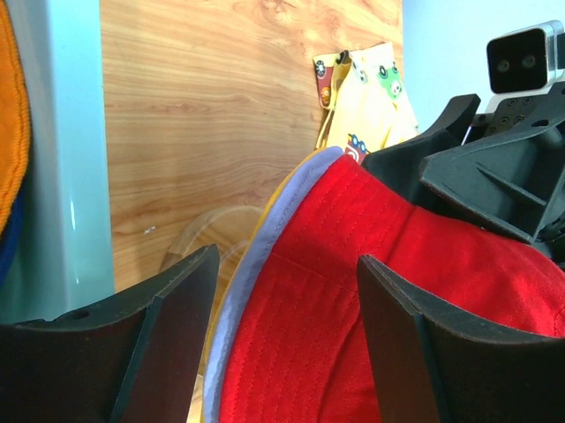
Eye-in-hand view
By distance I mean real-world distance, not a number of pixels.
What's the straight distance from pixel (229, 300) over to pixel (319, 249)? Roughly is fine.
Somewhere around 5 cm.
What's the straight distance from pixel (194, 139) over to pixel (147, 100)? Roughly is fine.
Somewhere around 5 cm.
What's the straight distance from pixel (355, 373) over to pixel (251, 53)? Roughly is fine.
Somewhere around 29 cm.
